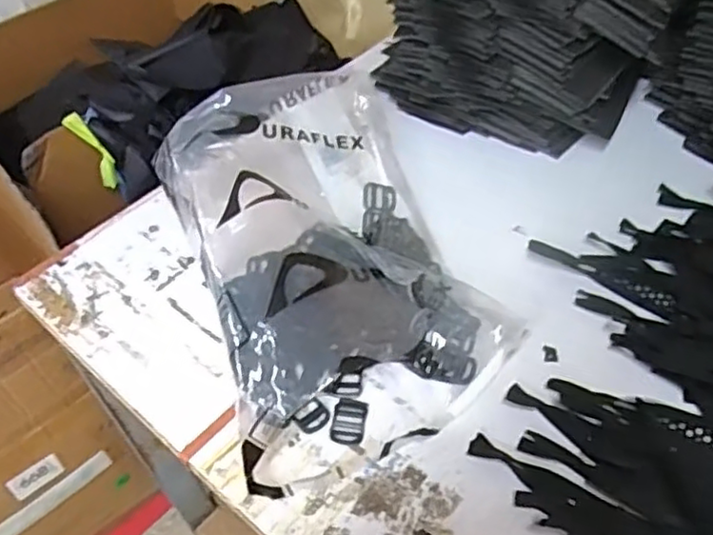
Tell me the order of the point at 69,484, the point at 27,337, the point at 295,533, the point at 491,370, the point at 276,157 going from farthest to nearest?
the point at 69,484 > the point at 27,337 > the point at 276,157 > the point at 491,370 > the point at 295,533

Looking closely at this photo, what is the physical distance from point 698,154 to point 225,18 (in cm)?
73.0

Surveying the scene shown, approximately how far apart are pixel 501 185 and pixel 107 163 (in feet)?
2.22

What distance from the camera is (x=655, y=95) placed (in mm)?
750

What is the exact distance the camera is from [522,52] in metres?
0.65

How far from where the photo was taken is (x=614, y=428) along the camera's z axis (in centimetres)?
49.8

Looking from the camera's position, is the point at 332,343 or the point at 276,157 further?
the point at 276,157

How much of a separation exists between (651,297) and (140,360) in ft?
1.48

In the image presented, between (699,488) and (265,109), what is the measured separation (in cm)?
45.3

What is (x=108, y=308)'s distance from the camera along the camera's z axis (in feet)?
2.00

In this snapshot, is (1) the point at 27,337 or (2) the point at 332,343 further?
(1) the point at 27,337

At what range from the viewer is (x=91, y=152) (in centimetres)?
105.8

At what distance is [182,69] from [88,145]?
22.8cm

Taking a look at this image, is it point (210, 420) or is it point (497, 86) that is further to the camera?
point (497, 86)

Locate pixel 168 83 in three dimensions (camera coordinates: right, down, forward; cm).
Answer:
(-26.4, -25.9, 93.3)

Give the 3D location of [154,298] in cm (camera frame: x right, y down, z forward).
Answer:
(-18.8, 2.9, 61.8)

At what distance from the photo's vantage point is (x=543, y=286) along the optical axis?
59.5 centimetres

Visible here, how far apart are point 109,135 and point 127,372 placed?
1.801 feet

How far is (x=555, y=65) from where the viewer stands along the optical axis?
63.5cm

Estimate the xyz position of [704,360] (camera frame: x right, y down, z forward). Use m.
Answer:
(0.276, 0.073, 0.517)

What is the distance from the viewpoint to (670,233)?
614 millimetres

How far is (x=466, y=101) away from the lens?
2.320 feet

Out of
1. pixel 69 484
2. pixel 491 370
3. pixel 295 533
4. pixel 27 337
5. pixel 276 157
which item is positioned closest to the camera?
pixel 295 533
